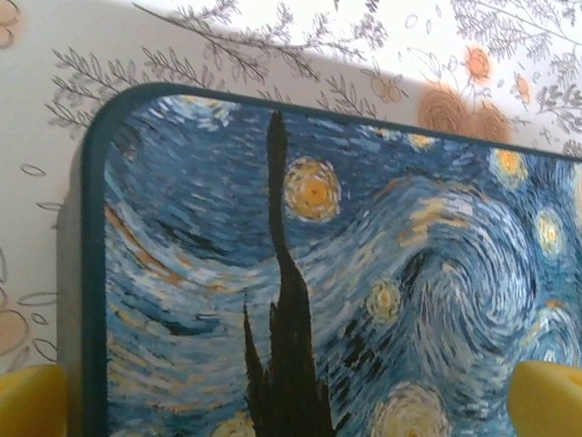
Input: Relative to the camera, is point 385,114 farther off than point 193,81? True or false?
Output: true
Input: How far back from the lens is point 285,56, in millimetres? Tell me briefly.
Output: The z-distance from the camera to point 285,56 is 182 millimetres.
Input: Which is farther out, point 52,258 or point 144,150? Tell me briefly.
Output: Ranking point 52,258 and point 144,150 by depth, the farther comes out as point 52,258.
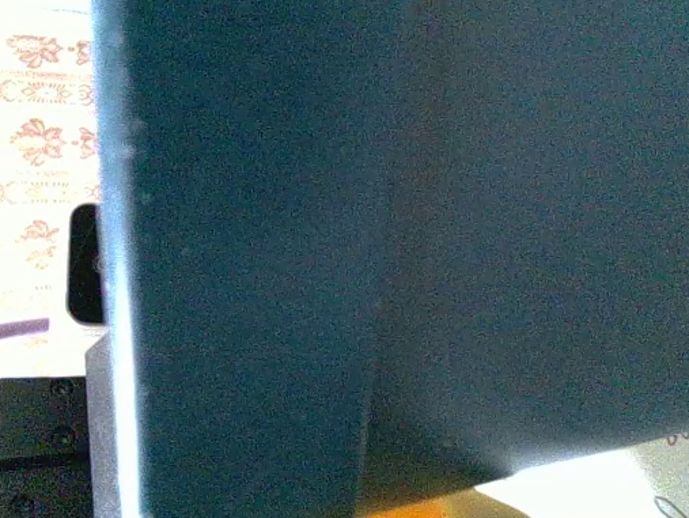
Input: How far back from the lens is point 662,449, in millimetres? Tell me briefly.
Output: The z-distance from the camera to point 662,449 is 79 millimetres.
Input: Which is farther out, point 53,506 or point 574,473? Tell me briefly.
Output: Ranking point 53,506 and point 574,473 by depth, the farther comes out as point 53,506.
